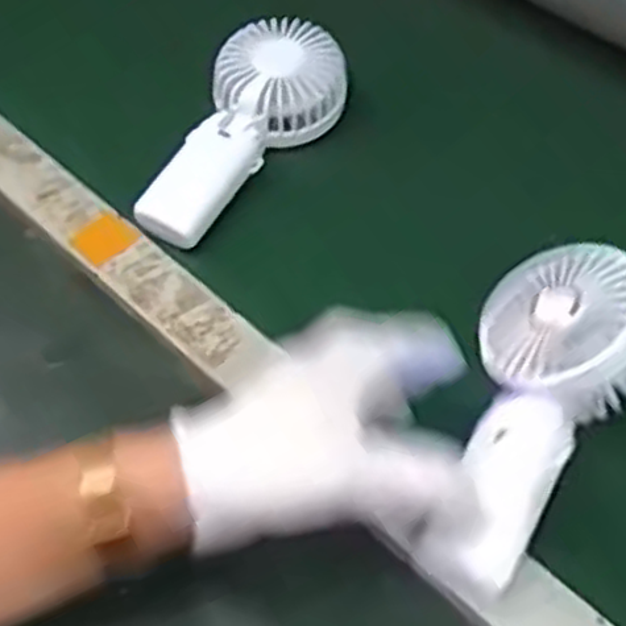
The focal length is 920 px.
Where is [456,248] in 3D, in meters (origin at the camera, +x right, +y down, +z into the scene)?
(0.102, -0.047, 0.671)

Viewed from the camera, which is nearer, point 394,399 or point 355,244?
point 394,399

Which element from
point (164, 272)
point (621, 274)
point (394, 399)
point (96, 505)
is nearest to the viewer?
point (96, 505)

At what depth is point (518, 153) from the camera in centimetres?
63.6

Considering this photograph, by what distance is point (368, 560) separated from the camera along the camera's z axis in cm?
43.4

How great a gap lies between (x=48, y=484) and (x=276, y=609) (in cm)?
12.6

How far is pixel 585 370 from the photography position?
455 mm

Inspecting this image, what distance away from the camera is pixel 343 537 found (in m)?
0.432

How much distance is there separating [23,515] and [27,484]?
12 mm

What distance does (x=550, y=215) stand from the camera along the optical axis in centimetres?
66.9

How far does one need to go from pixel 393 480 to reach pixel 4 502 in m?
0.160

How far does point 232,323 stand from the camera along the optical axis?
52.5 cm

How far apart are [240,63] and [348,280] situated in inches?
6.72

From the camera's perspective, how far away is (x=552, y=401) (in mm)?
460

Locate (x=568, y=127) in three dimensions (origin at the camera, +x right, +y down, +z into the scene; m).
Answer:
(0.171, -0.126, 0.630)

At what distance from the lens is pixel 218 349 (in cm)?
51.6

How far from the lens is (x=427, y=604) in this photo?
17.11 inches

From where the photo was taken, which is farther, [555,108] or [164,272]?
[555,108]

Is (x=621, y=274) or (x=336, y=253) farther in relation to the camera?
(x=336, y=253)

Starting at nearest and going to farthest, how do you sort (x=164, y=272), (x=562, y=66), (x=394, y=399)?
(x=394, y=399)
(x=164, y=272)
(x=562, y=66)

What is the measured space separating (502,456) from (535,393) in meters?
0.036

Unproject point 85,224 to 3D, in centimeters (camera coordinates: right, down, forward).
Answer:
(-14.2, -5.5, 56.2)

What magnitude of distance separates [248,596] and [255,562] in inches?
0.62
